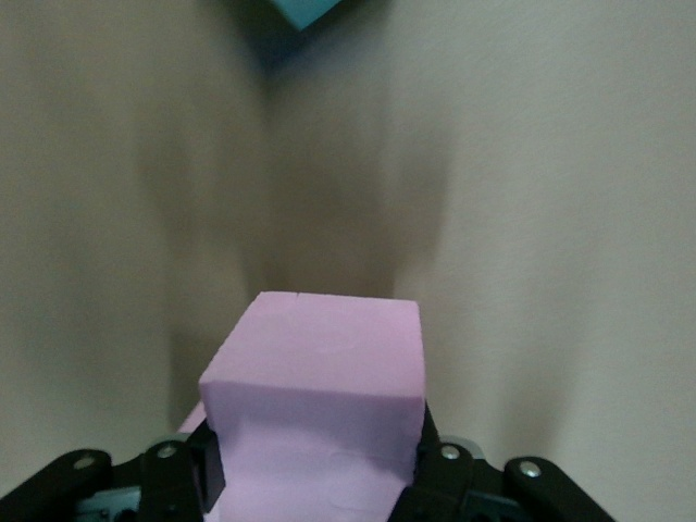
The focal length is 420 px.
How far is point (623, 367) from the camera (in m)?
0.213
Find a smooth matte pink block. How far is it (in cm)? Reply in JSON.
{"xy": [312, 388], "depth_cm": 11.5}
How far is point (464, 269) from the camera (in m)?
0.207
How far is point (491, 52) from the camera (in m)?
0.180
